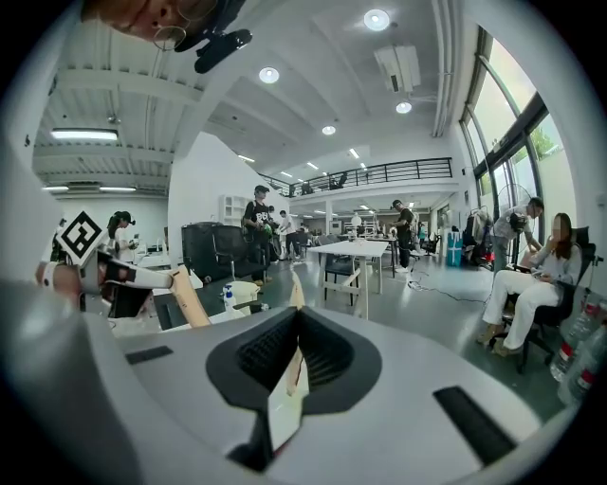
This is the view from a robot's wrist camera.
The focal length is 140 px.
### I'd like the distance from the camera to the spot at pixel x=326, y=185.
about 6.61 metres

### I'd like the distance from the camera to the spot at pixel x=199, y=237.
about 2.09 metres

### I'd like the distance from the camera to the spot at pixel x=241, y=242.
about 1.95 metres

